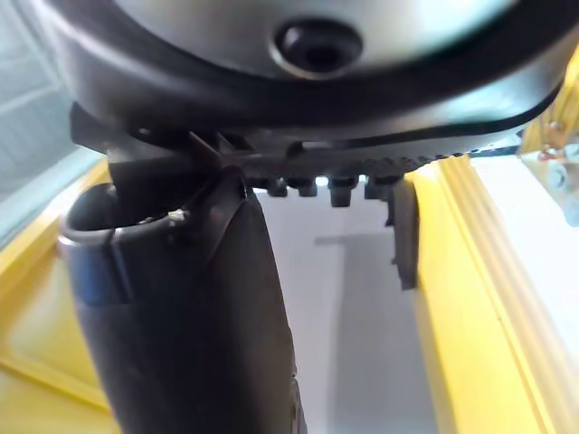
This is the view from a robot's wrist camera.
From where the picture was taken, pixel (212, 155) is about 6.7 centimeters away.
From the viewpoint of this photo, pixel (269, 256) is 8.7 centimeters away.
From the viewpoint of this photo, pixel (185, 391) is 5.8 centimeters away.
